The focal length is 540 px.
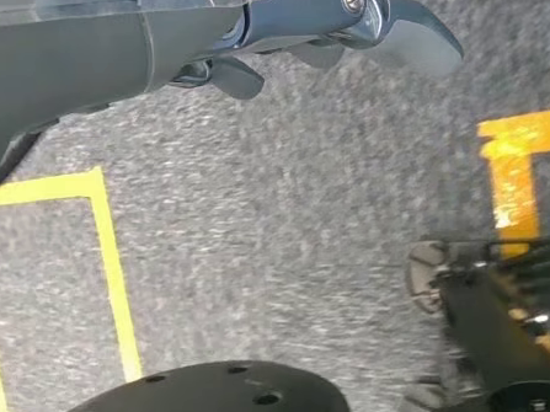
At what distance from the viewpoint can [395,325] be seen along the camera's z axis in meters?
0.26

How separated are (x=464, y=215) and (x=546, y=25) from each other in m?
0.08

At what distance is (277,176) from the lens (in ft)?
0.94

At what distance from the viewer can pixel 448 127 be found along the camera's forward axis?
222 millimetres

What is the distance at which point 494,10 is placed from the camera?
0.656 feet

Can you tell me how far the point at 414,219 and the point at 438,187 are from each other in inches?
0.78

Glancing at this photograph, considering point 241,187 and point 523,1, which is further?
point 241,187

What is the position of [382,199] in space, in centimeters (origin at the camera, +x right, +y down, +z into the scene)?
(5.1, -0.3, 24.9)

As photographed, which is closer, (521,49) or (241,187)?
(521,49)

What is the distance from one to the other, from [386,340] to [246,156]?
0.12 meters

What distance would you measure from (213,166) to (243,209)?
31mm

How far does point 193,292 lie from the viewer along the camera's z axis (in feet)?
1.14

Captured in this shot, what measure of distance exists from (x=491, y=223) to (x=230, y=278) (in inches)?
6.36

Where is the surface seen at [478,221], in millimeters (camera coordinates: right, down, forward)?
(87, 7, 222)

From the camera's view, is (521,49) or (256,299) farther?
(256,299)

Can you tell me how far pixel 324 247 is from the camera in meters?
0.28

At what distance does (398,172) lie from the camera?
241mm

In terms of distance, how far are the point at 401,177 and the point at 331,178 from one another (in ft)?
0.12

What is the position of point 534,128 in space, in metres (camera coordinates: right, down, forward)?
(0.102, -0.030, 0.200)

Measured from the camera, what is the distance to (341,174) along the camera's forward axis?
0.26m

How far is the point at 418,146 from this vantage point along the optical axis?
23.2 centimetres
